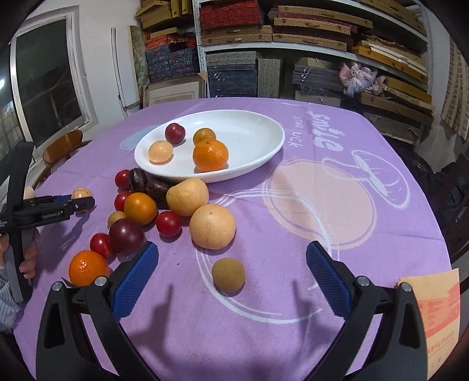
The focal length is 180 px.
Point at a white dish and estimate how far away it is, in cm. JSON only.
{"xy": [251, 137], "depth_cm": 32.7}
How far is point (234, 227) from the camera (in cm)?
16.9
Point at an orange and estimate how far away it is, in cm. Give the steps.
Position in the image: (210, 152)
Opposite edges: (192, 155), (228, 155)
Size in the image = 228 − 192 = 36 px
Real size ≈ 4.7 cm
Distance from the camera = focal length × real size ÷ size in the image = 180 × 4.7 ÷ 36 = 23.5 cm
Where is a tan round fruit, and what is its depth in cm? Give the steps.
Position in the image: (212, 225)
Opposite edges: (189, 226), (236, 226)
Size in the image = 236 − 189 = 47 px
Real size ≈ 4.4 cm
Distance from the camera = focal length × real size ÷ size in the image = 180 × 4.4 ÷ 47 = 16.9 cm
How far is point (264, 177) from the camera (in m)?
0.247
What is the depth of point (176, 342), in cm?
10.2
